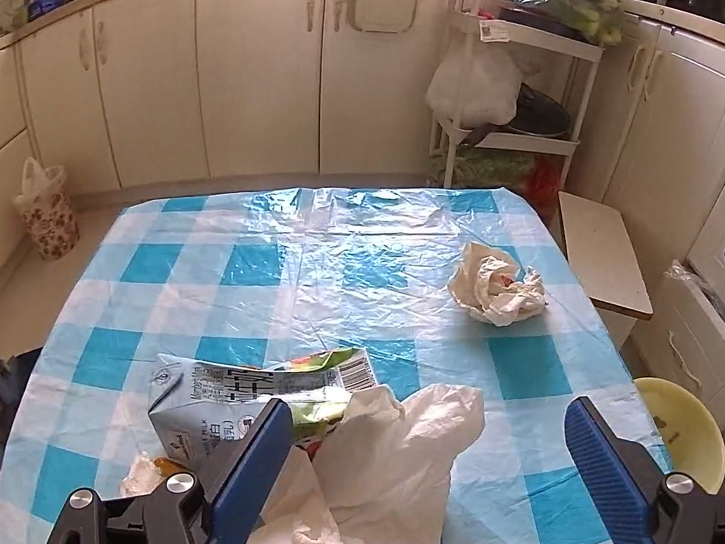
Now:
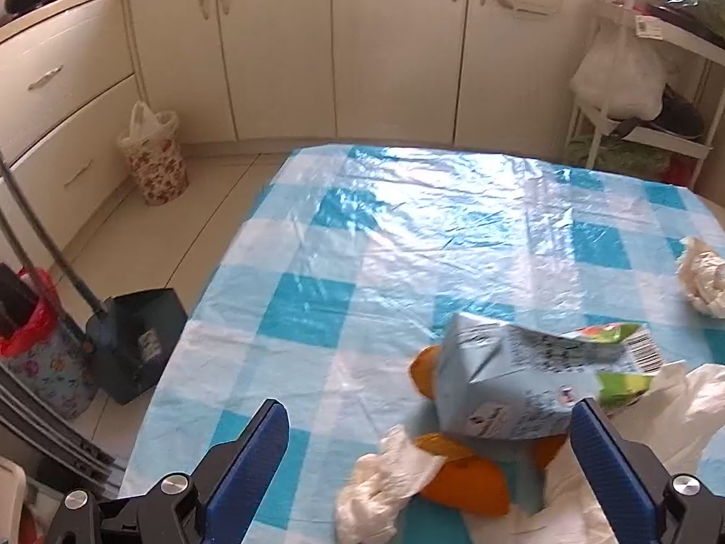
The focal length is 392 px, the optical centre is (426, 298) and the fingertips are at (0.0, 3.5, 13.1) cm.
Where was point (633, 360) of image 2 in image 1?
[341, 386]
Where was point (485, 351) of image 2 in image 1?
[164, 387]
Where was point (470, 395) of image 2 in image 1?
[157, 425]
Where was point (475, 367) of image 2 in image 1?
[154, 401]
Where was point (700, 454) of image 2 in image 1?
[449, 479]
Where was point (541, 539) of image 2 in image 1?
out of view
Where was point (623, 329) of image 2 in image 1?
[335, 355]
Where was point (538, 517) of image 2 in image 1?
[253, 535]
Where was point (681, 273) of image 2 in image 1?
[453, 283]
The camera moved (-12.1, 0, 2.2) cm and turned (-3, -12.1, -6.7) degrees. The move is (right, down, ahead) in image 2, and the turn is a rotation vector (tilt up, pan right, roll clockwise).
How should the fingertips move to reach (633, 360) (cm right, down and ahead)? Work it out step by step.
Same point in image 1: (341, 386)
Lens distortion: too large to triangulate
Depth by eye ≈ 19.4 cm
Right of the camera ≈ 11.5 cm
Down from the camera ≈ 3.5 cm
Offset = (right, down, depth) - fingertips = (11.5, 3.5, 19.4) - (0.0, 3.5, 13.1) = (11.5, 0.0, 6.3) cm
If I closed now, would that point be between the fingertips? no
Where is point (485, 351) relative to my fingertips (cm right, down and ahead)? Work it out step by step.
Same point in image 1: (164, 387)
Lens distortion: too large to triangulate
Depth by eye ≈ 16.0 cm
Right of the camera = (x - centre x) * depth / focal length = (485 - 426) * 16.0 / 392 = 2.4 cm
Down from the camera = (y - centre y) * depth / focal length = (351 - 298) * 16.0 / 392 = 2.2 cm
Offset = (right, down, depth) - fingertips = (2.4, 2.2, 16.0) - (0.0, 3.5, 13.1) = (2.4, -1.3, 2.9) cm
If I closed now, would that point be between the fingertips? no
